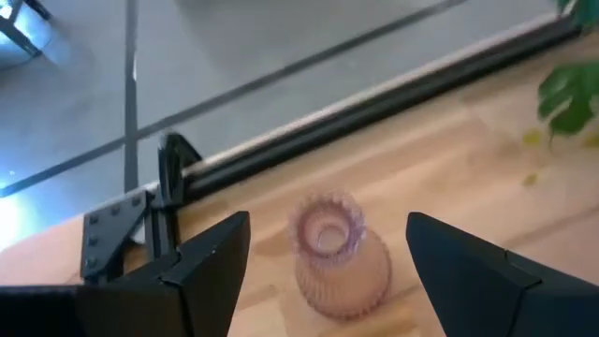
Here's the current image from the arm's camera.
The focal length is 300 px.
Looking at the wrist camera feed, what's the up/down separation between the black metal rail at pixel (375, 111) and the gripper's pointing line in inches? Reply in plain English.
Roughly 0.7 in up.
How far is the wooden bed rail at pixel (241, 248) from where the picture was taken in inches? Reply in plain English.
There isn't a wooden bed rail in this view.
